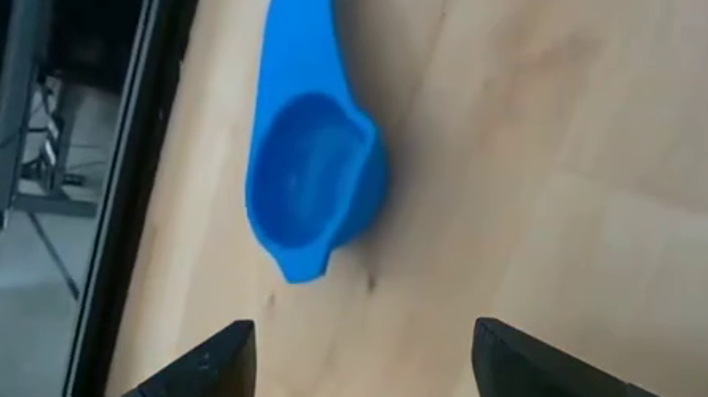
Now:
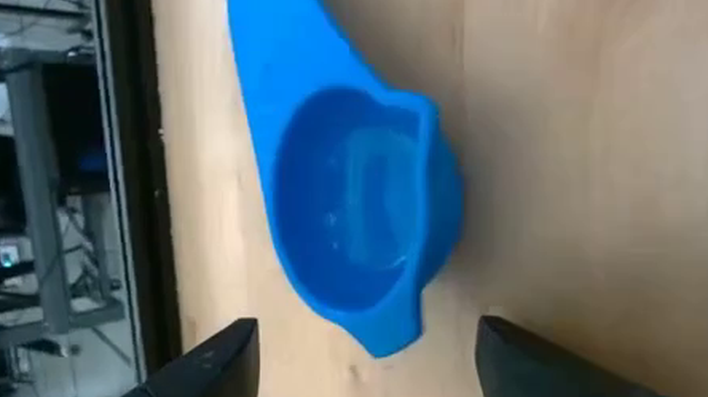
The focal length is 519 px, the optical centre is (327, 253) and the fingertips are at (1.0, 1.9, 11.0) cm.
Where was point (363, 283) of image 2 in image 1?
[298, 231]
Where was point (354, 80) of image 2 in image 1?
[337, 94]
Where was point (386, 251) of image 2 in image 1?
[321, 213]
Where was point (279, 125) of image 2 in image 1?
[277, 107]
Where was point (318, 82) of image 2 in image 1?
[313, 85]
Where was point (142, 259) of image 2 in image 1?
[128, 170]
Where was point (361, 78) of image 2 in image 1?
[341, 95]
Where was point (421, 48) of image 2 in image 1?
[392, 88]
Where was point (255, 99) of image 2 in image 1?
[266, 81]
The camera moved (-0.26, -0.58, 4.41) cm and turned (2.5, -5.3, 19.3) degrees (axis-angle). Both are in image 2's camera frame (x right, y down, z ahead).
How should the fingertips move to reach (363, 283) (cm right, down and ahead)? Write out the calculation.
Match in image 1: (298, 231)
Lens distortion: small
With the camera's turn undone = (298, 231) rotated by (-2.5, 5.3, -19.3) degrees = (343, 256)
Disparity in y = 256 - 283 = -27 px
Pixels from centre = 256 - 253 = 3 px
Depth = (focal length · move down - pixels from centre · move ahead) / disparity = (519 · (-0.58) - 3 · 4.41) / (-27) = (-301.02 - 13.23) / (-27) = -314.25 / (-27) = 11.6 cm
Right of the camera = (x - centre x) · depth / focal length = (363 - 327) · 11.6 / 519 = 0.8 cm
Down from the camera = (y - centre y) · depth / focal length = (283 - 253) · 11.6 / 519 = 0.7 cm
Offset = (right, down, depth) - fingertips = (0.8, 0.7, 11.6) - (1.0, 1.9, 11.0) = (-0.2, -1.2, 0.6) cm
Would the fingertips close on that exact spot? maybe
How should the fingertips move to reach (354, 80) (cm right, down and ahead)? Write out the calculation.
Match in image 1: (337, 94)
Lens distortion: small
With the camera's turn undone = (337, 94) rotated by (-2.5, 5.3, -19.3) degrees = (335, 115)
Disparity in y = 115 - 80 = 35 px
Pixels from centre = 115 - 253 = -138 px
Depth = (focal length · move down - pixels from centre · move ahead) / disparity = (519 · (-0.58) - (-138) · 4.41) / 35 = (-301.02 - (-608.58)) / 35 = 307.56 / 35 = 8.8 cm
Right of the camera = (x - centre x) · depth / focal length = (354 - 327) · 8.8 / 519 = 0.5 cm
Down from the camera = (y - centre y) · depth / focal length = (80 - 253) · 8.8 / 519 = -2.9 cm
Offset = (right, down, depth) - fingertips = (0.5, -2.9, 8.8) - (1.0, 1.9, 11.0) = (-0.5, -4.8, -2.2) cm
Would the fingertips close on that exact spot? no
